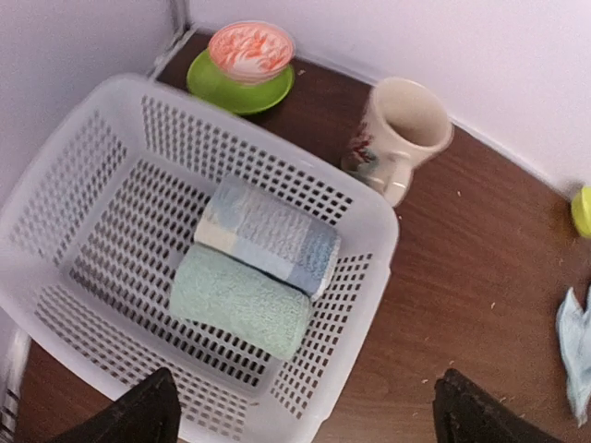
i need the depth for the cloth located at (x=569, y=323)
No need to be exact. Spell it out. Forty centimetres.
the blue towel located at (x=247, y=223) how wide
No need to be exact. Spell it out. Seven centimetres.
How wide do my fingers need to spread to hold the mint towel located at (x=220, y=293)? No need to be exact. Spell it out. Six centimetres.
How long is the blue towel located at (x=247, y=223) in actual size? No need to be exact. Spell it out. Fourteen centimetres.
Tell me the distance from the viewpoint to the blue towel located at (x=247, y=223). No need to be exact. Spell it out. Twenty-nine centimetres.
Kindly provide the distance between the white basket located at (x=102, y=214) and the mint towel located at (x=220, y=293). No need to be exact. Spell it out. Nineteen centimetres.
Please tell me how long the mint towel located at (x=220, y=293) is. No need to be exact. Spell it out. Thirteen centimetres.
